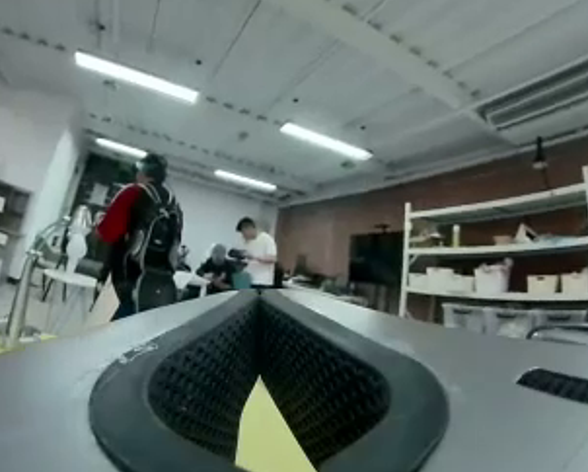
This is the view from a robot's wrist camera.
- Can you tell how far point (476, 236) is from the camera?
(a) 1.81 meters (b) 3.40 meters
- b
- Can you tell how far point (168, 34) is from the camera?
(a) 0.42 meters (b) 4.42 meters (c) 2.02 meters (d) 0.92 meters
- c
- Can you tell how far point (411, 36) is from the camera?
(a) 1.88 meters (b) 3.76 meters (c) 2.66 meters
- a
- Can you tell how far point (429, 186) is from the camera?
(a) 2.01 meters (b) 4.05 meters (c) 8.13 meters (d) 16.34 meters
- b
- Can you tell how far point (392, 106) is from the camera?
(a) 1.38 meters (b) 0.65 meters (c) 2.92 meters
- c
